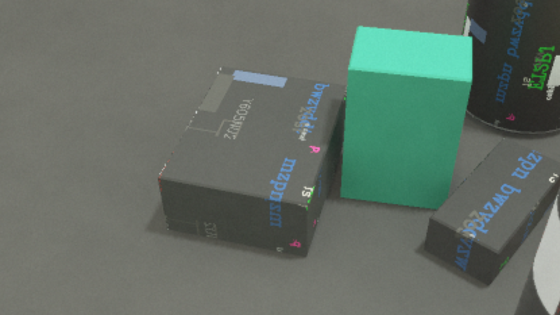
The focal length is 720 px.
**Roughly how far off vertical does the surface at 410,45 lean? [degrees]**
90 deg.

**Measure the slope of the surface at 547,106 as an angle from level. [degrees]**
90 deg.

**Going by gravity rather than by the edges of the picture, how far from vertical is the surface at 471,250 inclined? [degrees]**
0 deg.

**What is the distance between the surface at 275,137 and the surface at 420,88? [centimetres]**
6 cm.

